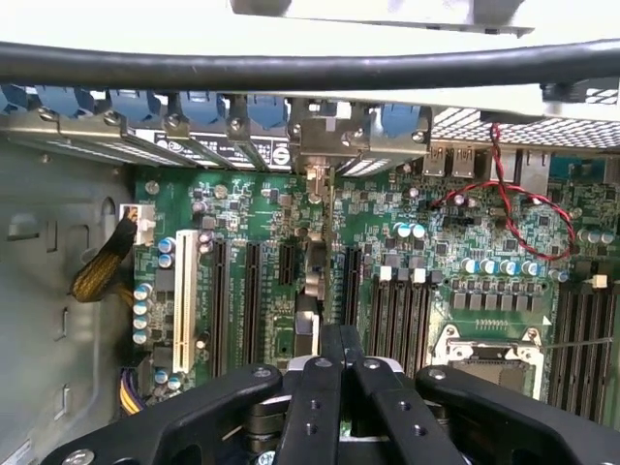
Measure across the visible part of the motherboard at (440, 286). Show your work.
True size: about 30.5 cm
Opposite edges: (135, 281), (611, 290)
Size in pixels = sqrt((611 - 135)^2 + (290 - 281)^2) = 476 px
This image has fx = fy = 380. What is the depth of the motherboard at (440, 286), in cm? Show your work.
Distance = focal length * true size / size in pixels = 380 * 30.5 / 476 = 24.3 cm
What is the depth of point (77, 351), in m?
0.194
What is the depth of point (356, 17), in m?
0.249
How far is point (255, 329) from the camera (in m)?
0.238
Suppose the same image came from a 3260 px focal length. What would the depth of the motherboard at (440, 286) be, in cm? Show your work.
Distance = focal length * true size / size in pixels = 3260 * 30.5 / 476 = 208.9 cm
